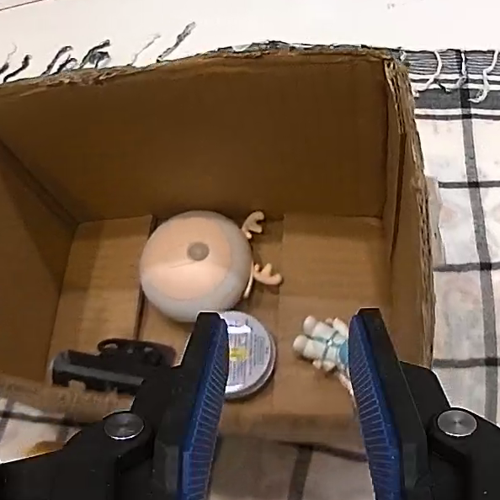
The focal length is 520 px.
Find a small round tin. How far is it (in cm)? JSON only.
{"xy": [252, 344], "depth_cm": 28.0}
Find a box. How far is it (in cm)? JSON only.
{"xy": [46, 185], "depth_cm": 31.8}
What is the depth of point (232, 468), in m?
0.27
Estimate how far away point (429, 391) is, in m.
0.09
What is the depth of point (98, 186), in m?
0.32
